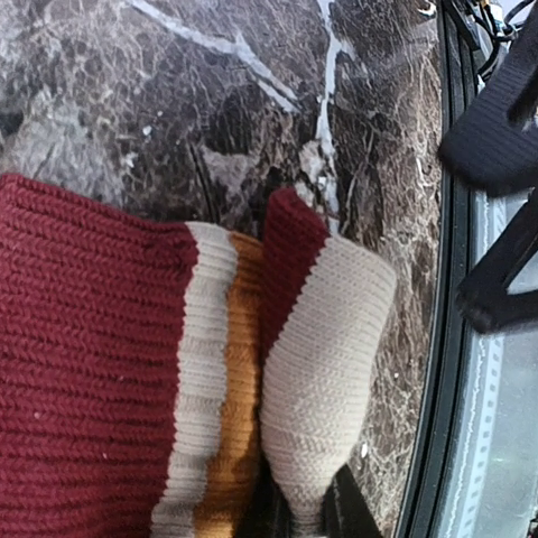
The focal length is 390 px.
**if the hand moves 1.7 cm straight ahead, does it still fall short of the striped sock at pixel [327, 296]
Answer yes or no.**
No.

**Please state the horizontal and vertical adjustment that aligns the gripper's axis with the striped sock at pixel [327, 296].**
Right 0.4 cm; up 4.8 cm.

